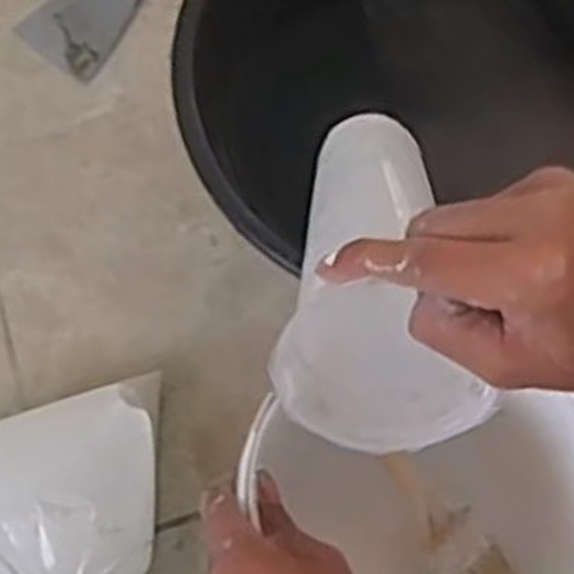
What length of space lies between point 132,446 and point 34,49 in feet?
1.040

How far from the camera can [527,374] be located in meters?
0.369

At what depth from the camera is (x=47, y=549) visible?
564mm

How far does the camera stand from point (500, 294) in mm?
342

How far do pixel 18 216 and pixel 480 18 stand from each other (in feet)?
1.127

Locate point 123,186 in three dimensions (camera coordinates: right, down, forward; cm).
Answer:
(-11.5, -7.1, 73.5)

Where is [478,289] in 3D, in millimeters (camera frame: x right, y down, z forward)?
(65, 1, 345)

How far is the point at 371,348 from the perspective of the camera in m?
0.435

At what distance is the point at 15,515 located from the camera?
569mm

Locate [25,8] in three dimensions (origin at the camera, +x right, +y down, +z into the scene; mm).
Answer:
(-194, -208, 779)

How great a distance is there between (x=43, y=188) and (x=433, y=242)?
0.444m

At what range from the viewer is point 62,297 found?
709 mm

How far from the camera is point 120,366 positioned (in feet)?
2.274

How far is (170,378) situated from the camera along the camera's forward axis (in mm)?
696

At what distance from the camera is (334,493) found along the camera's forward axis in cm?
65.4
